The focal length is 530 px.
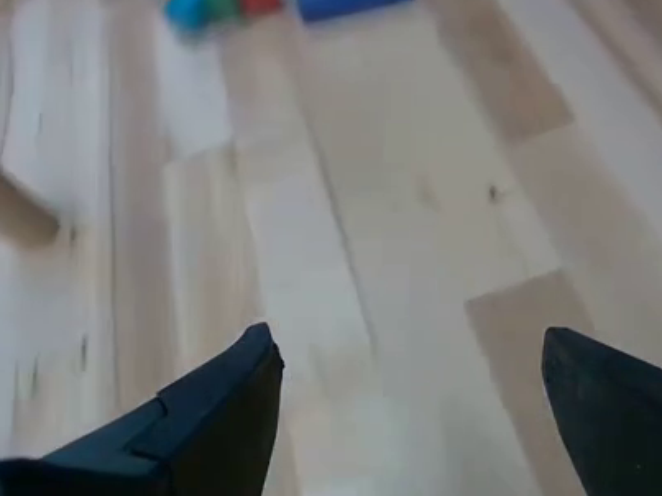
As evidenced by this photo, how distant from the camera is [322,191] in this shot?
0.926 ft

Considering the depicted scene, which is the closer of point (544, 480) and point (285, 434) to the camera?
point (544, 480)

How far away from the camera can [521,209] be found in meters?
0.25

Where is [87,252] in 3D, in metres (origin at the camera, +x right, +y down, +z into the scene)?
(-0.134, 0.003, 0.302)

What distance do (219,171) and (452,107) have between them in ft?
0.44

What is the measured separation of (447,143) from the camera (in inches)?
10.91

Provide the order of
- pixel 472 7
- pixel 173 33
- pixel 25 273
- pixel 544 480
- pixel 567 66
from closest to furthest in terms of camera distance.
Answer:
pixel 544 480 → pixel 567 66 → pixel 25 273 → pixel 472 7 → pixel 173 33

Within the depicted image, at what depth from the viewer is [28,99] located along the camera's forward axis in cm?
39.2

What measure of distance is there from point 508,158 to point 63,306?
24.3cm

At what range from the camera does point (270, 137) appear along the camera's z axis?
12.31 inches

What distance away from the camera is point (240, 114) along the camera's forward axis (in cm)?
32.9

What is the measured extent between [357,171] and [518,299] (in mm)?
109

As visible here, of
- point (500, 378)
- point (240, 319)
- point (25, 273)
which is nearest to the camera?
point (500, 378)

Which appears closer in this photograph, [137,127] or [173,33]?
[137,127]

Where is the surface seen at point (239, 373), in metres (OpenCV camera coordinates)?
(-0.014, 0.020, 0.083)

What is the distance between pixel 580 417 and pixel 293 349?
164 mm

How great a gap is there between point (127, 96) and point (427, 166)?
8.53 inches

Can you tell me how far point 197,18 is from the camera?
374 mm

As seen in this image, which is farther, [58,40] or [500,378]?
[58,40]

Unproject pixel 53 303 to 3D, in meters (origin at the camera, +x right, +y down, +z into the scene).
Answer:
(-0.147, 0.030, 0.290)

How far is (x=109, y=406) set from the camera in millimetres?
249

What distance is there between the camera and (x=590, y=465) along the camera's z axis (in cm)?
8.5

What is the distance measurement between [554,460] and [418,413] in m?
0.05
